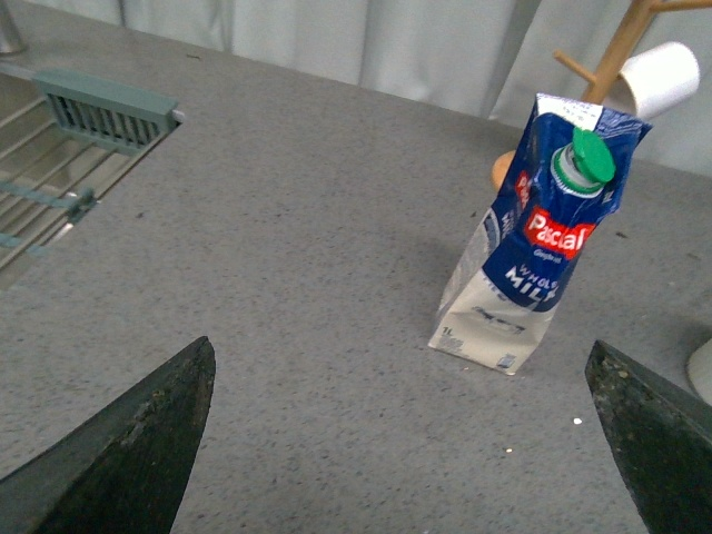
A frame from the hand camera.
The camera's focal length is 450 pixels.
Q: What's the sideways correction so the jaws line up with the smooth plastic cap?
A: 0.115 m to the right
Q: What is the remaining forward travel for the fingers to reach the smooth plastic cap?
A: 0.150 m
